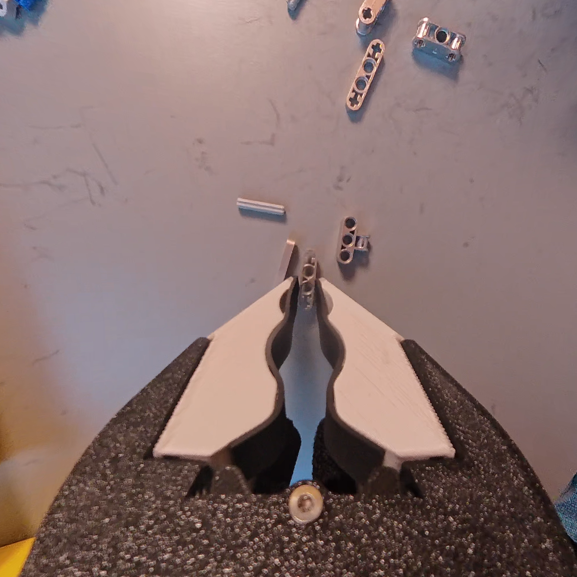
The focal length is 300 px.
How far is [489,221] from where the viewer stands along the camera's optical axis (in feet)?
0.506

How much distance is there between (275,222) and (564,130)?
6.07 inches

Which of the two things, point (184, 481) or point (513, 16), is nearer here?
point (184, 481)

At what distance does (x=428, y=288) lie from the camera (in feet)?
0.520

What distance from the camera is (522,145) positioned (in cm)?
15.0

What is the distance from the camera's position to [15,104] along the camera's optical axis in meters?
0.158

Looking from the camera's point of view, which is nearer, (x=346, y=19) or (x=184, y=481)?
(x=184, y=481)

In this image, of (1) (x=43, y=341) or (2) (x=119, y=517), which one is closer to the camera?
(2) (x=119, y=517)

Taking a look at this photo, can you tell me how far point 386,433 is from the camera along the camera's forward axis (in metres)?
0.064

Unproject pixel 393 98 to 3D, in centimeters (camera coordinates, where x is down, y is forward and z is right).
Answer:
(-9.1, 15.1, 5.3)

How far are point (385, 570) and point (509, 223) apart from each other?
172mm

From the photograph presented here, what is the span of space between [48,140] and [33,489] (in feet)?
0.622

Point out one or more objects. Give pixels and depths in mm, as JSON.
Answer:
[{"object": "small grey holed beam", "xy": [308, 274], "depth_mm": 159}, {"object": "four-hole beam", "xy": [366, 75], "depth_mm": 148}, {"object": "thin grey strip", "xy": [287, 257], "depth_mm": 154}, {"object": "grey three-hole connector", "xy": [350, 241], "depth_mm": 155}, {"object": "grey tabletop", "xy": [109, 131], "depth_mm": 157}, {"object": "short grey axle", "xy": [261, 206], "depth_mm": 154}]

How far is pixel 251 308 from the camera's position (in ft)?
0.370

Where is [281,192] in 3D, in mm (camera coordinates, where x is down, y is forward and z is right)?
(-47, 157, -2)

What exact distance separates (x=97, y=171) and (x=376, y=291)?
151mm

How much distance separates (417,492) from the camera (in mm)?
53

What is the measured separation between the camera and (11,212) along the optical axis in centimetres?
16.2
